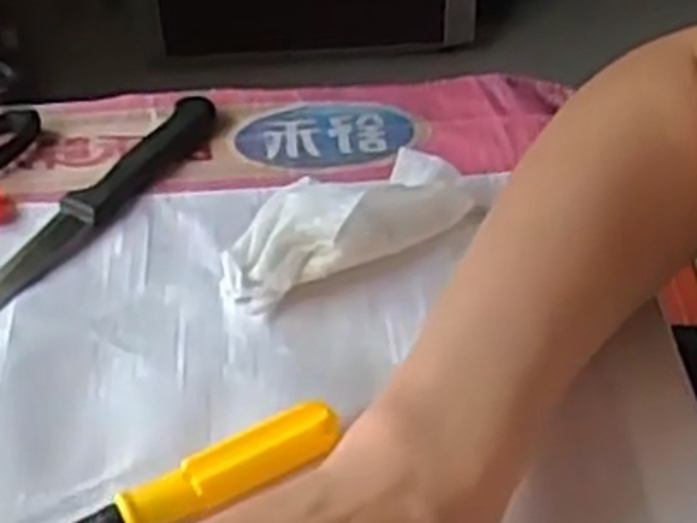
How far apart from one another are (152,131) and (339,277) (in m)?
0.143

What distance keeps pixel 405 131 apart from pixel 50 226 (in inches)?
6.92

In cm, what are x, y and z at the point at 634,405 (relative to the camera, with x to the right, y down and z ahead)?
(10.8, 5.4, 44.3)

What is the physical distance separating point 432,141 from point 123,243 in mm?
158

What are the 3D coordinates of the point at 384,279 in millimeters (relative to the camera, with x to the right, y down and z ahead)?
(15, 8, 492)

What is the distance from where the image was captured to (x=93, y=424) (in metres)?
0.436

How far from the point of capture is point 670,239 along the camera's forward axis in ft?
1.406

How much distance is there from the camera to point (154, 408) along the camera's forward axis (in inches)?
17.36

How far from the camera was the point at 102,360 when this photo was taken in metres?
0.460

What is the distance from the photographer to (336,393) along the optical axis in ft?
1.484

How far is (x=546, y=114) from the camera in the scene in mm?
585

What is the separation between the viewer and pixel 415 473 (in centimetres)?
34.1

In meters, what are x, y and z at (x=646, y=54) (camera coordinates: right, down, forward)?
(0.123, -0.085, 0.481)

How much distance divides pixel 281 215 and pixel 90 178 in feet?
0.373

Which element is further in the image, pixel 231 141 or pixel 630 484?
pixel 231 141

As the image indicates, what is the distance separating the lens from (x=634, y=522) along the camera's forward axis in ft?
1.341

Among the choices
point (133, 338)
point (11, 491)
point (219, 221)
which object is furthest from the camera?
point (219, 221)

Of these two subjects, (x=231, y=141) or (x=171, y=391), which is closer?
(x=171, y=391)

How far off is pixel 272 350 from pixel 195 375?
0.032 metres

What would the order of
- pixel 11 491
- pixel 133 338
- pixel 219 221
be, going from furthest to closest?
pixel 219 221, pixel 133 338, pixel 11 491

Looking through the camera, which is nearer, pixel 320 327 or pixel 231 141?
pixel 320 327

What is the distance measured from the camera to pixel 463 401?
369mm

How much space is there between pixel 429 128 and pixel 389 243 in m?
0.104
